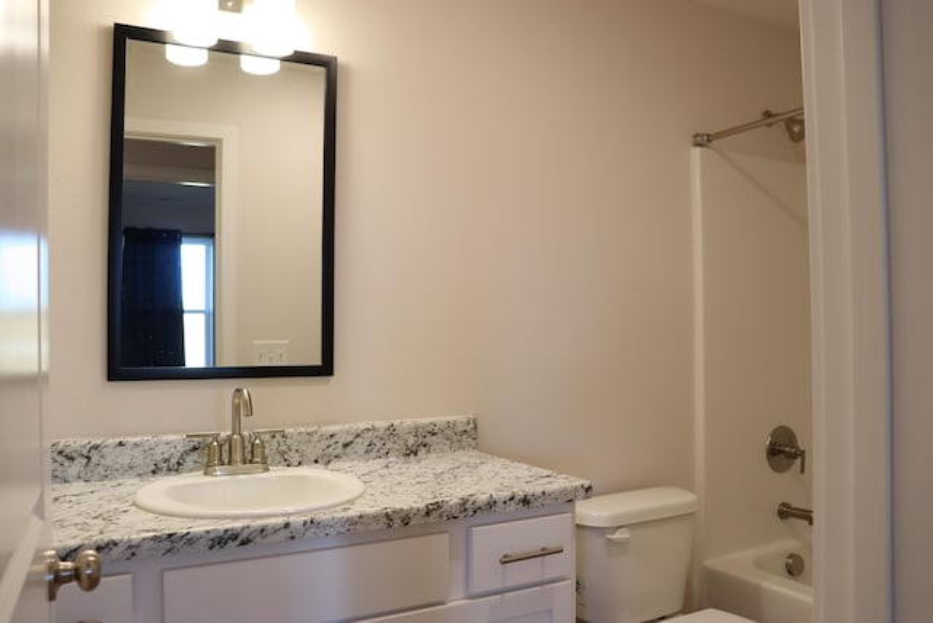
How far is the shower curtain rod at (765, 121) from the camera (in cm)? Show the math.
Opposite edges: (692, 135), (805, 130)
Actual size ≈ 40.0 cm
Size in pixels = √((805 - 692)² + (135 - 130)²) = 113 px
Focal length ≈ 680 px
Distance = focal length · actual size / size in pixels = 680 · 40.0 / 113 = 240.7 cm
